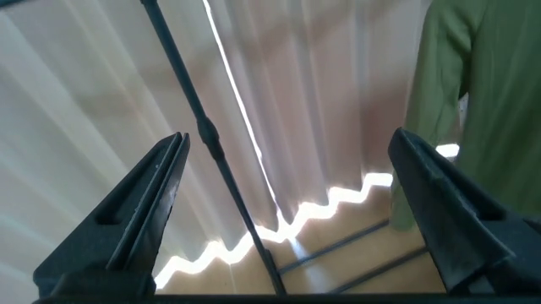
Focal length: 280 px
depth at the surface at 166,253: 39.6 inches
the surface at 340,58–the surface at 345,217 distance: 26.7 inches
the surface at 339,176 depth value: 41.8 inches
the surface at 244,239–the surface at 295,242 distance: 8.2 inches
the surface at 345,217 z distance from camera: 45.6 inches
